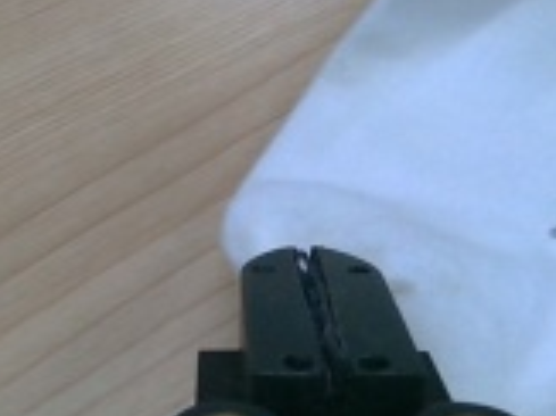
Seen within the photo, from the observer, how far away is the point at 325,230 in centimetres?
12.3

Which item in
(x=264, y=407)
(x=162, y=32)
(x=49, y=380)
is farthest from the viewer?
(x=162, y=32)

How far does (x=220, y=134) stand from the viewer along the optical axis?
0.550ft

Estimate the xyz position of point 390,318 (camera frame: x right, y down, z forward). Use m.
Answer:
(0.013, 0.013, 0.087)

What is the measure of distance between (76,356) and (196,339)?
0.02 meters

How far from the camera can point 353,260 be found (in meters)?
0.10

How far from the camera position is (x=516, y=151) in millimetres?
145

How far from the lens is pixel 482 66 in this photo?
0.536ft

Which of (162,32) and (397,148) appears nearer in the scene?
(397,148)

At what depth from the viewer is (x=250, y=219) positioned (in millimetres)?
123

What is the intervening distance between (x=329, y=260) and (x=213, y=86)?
0.09 m

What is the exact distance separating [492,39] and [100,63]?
0.09m

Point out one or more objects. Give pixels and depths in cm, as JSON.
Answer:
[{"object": "sock", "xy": [533, 117], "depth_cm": 15.2}]

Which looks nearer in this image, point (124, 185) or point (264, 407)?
point (264, 407)

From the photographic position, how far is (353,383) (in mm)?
76

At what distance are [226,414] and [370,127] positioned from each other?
0.09 meters

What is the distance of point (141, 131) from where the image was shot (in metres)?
0.17

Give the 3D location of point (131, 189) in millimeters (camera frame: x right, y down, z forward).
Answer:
(-32, -4, 160)
